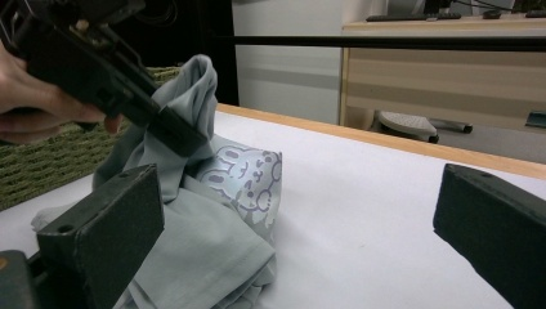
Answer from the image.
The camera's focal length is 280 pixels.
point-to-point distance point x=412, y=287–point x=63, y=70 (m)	0.29
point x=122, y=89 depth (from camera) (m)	0.18
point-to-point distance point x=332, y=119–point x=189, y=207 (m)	1.48
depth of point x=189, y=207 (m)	0.20
